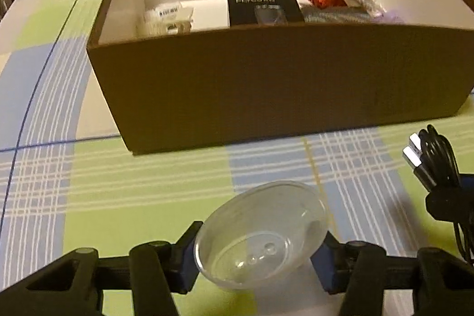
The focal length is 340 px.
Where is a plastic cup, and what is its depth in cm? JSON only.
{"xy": [257, 238], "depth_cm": 13.1}
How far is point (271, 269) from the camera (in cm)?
12.5
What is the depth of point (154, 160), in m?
0.284
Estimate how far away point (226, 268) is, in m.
0.127
